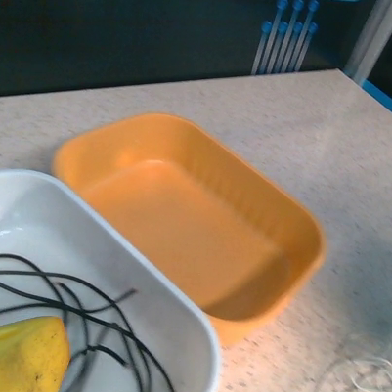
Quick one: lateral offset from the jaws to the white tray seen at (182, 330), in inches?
2.1 inches left
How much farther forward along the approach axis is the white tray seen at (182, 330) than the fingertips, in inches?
5.3 inches
